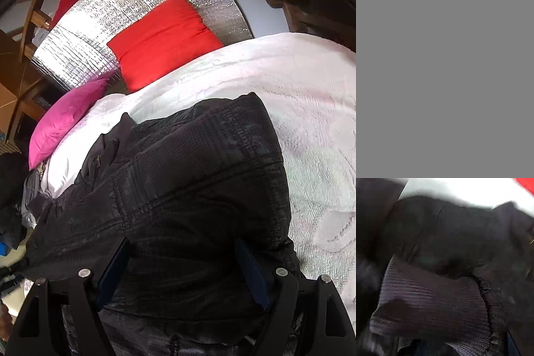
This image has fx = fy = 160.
> distance from camera to the spot at pixel 491,341? No need to be exact. Reply in plain English.
It's 10 cm away.
> What's nearer the camera in this picture, the spot at pixel 467,242 or the spot at pixel 530,230? Reply in plain English.
I'd say the spot at pixel 467,242.
> How far do you reckon the spot at pixel 530,230 is from the spot at pixel 445,196? No need to be exact. Reply in plain English.
They're about 18 cm apart.
> How far is the spot at pixel 512,247 from the spot at pixel 491,341? No need to be exact. Reply in plain English.
Best guess: 20 cm.
> depth of the spot at pixel 445,196
No need to be exact. Reply in plain English.
It's about 29 cm away.
> I'd like the distance from the camera to the spot at pixel 512,247. No need to be exact. Reply in plain English.
Depth: 26 cm.
